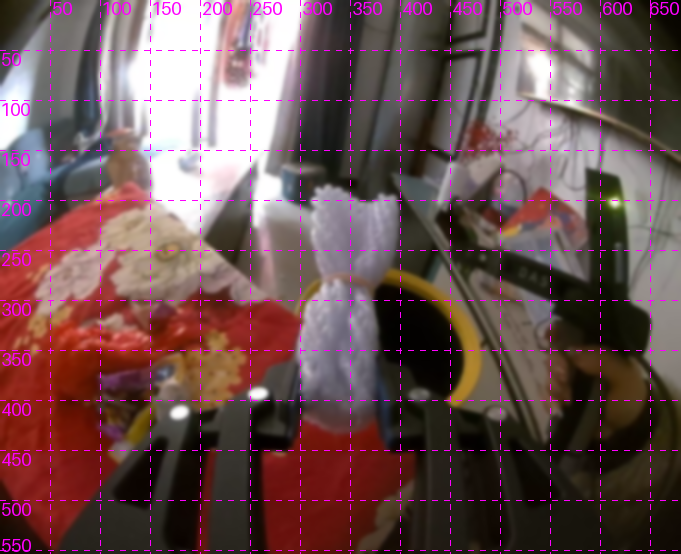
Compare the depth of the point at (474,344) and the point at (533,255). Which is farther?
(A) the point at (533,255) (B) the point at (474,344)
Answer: A
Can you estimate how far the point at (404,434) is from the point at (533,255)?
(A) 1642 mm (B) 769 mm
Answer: B
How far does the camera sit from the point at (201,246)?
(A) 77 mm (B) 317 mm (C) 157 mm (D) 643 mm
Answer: B
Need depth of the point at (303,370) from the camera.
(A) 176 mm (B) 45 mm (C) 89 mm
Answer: C
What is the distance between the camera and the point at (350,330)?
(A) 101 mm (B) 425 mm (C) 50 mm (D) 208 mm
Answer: A
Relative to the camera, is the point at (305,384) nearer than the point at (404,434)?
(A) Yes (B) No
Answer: B
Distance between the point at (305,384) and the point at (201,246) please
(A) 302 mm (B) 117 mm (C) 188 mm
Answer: A
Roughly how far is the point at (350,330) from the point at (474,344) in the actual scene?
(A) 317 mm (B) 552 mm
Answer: A
